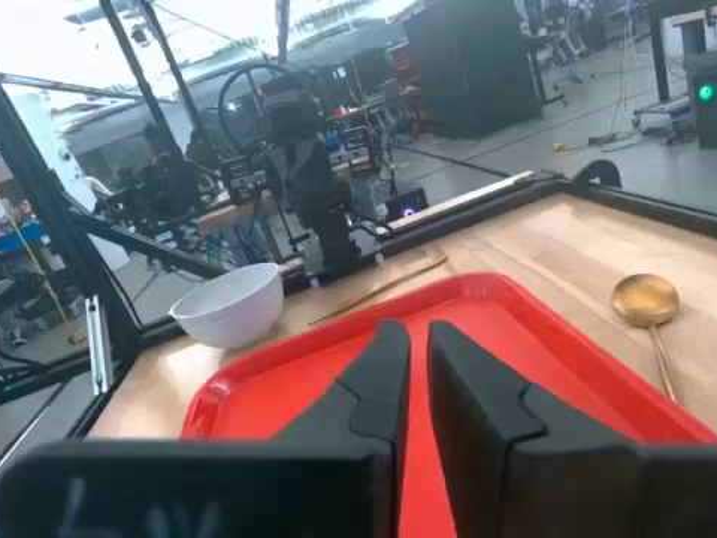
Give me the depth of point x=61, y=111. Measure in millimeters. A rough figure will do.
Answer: 3647 millimetres.
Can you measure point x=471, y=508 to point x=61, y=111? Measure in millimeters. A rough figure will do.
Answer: 4391 millimetres.
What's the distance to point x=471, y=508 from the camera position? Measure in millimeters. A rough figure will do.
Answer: 78 millimetres.
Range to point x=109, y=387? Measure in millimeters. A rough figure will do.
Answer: 666 millimetres.
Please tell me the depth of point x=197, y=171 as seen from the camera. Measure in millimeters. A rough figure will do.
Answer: 2127 millimetres.
